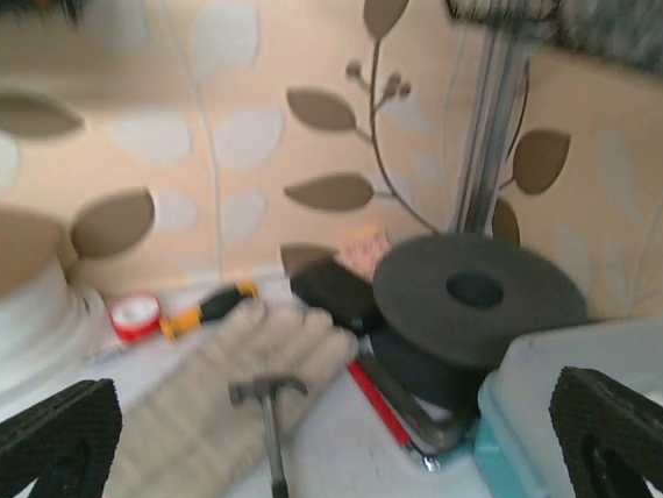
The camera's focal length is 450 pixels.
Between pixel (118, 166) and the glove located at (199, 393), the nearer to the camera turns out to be the glove located at (199, 393).
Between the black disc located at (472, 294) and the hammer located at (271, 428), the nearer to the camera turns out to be the hammer.
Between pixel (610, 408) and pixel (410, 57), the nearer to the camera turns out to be pixel (610, 408).
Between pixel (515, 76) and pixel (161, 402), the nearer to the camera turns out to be pixel (161, 402).
